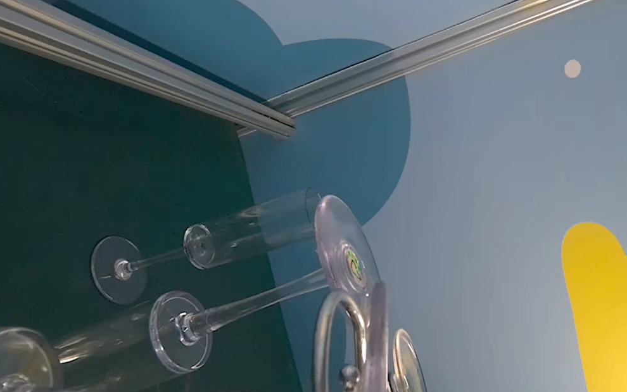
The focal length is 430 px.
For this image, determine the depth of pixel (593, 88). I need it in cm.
approximately 63.8 centimeters

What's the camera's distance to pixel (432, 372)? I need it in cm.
approximately 73.4 centimeters

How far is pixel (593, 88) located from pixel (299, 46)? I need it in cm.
approximately 46.1 centimeters

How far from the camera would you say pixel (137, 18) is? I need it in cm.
approximately 49.7 centimeters

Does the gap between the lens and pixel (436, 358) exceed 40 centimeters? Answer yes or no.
yes

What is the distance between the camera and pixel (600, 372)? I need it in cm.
approximately 63.2 centimeters

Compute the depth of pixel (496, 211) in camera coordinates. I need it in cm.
approximately 69.2 centimeters

